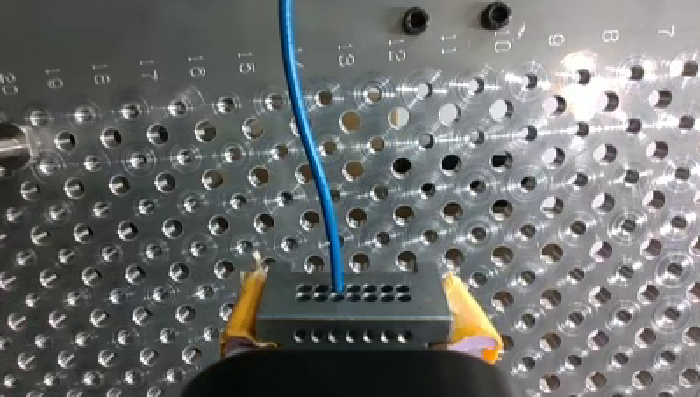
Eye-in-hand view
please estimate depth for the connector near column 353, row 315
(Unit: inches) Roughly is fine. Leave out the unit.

4

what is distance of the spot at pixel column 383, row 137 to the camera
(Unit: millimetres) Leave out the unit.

215

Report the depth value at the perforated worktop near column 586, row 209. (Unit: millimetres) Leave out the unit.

217

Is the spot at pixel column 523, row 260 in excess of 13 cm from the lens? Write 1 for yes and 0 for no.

1

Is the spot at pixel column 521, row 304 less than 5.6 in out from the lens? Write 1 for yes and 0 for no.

0

